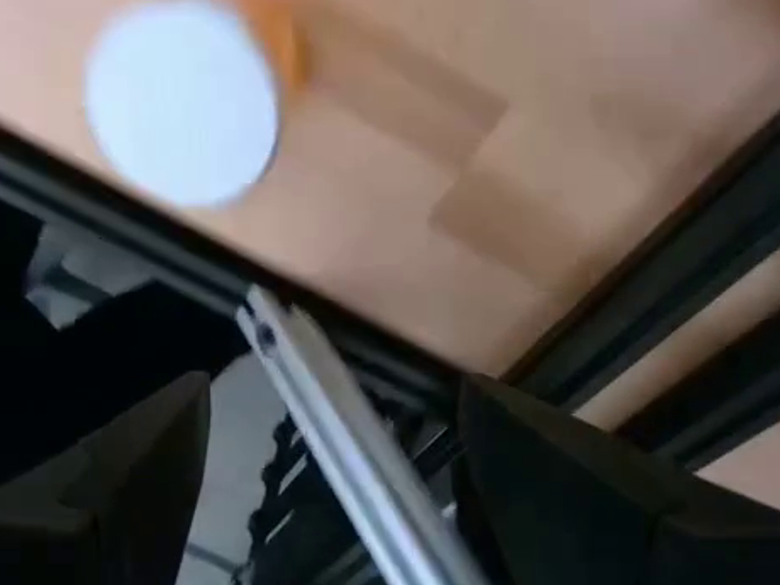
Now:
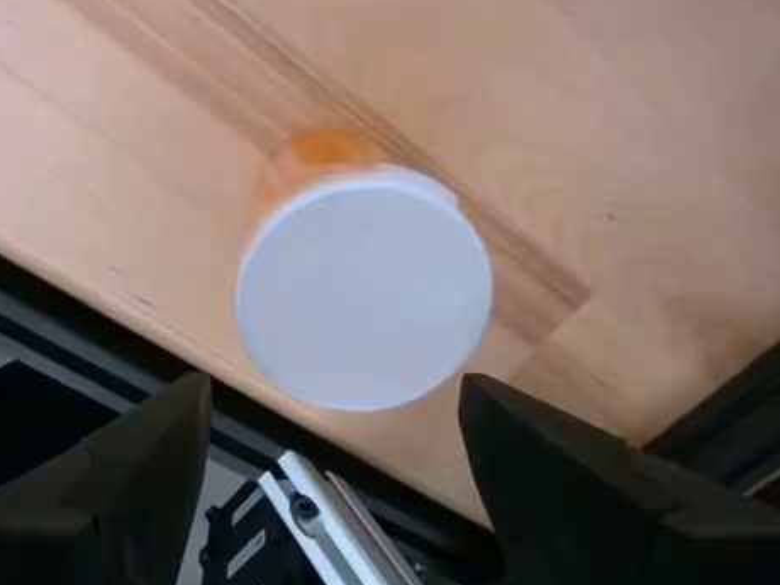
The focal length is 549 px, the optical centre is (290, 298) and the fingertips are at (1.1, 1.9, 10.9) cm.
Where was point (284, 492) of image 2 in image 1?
[252, 322]
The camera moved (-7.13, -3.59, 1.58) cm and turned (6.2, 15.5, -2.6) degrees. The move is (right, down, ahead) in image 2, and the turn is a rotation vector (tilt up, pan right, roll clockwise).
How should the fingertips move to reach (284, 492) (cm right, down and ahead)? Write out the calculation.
Match in image 1: (252, 322)
Lens distortion: small
Without the rotation = (252, 322) rotated by (-6.2, -15.5, 2.6) degrees = (92, 380)
Parallax in x = 92 - 284 = -192 px
Pixels from centre = 92 - 290 = -198 px
Depth = (focal length · move right - pixels from centre · move ahead) / parallax = (549 · (-7.13) - (-198) · 1.58) / (-192) = (-3914.37 - (-312.84)) / (-192) = -3601.53 / (-192) = 18.8 cm
Right of the camera = (x - centre x) · depth / focal length = (284 - 290) · 18.8 / 549 = -0.2 cm
Down from the camera = (y - centre y) · depth / focal length = (492 - 298) · 18.8 / 549 = 6.6 cm
Offset = (right, down, depth) - fingertips = (-0.2, 6.6, 18.8) - (1.1, 1.9, 10.9) = (-1.3, 4.7, 7.9) cm
Between the fingers? no
